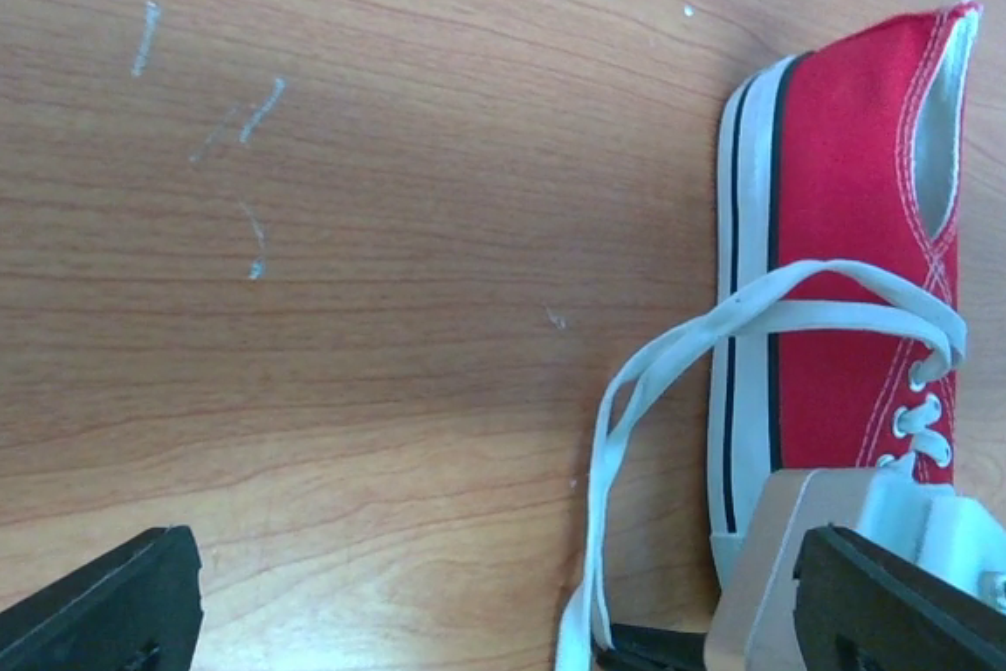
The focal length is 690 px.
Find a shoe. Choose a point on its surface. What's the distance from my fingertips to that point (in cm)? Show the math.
Where the fingertips would meet: at (498, 569), depth ≈ 9.5 cm
Shoe: at (854, 187), depth ≈ 21.8 cm
Ahead = object depth − fingertip depth = 21.8 − 9.5 = 12.3 cm
Right of the fingertips ≈ 11.6 cm
Down from the fingertips ≈ -7.8 cm
Total distance = √(ahead² + right² + down²) = √(12.3² + 11.6² + (-7.8)²) = 18.6 cm
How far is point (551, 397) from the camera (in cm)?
20.9
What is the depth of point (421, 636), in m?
0.18
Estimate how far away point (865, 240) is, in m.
0.21
